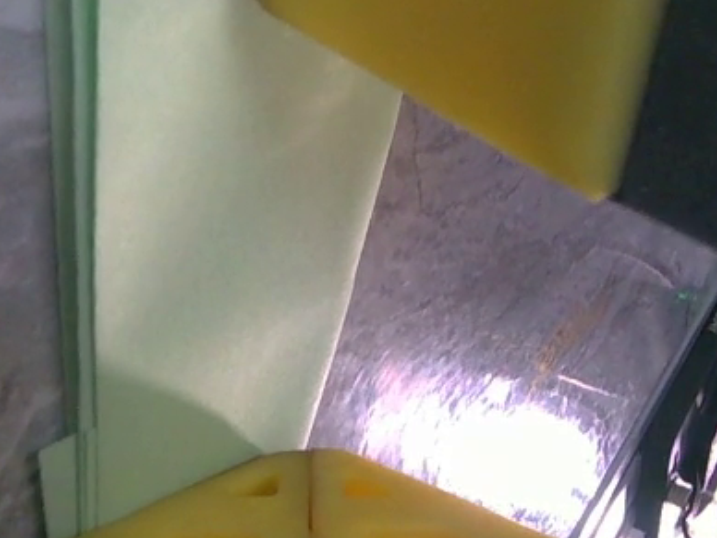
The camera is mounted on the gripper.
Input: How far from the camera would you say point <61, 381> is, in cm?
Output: I'd say 6.5 cm.
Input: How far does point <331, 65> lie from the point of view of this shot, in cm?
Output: Looks like 8.3 cm.
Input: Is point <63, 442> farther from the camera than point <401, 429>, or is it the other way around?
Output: Point <401, 429>, it's more distant.
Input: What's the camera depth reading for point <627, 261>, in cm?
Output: About 21.3 cm from the camera.
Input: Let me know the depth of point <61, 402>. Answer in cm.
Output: That's 6.6 cm.
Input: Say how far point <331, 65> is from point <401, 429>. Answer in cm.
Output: The distance is about 6.6 cm.
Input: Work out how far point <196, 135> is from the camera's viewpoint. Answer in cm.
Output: 7.0 cm, roughly.
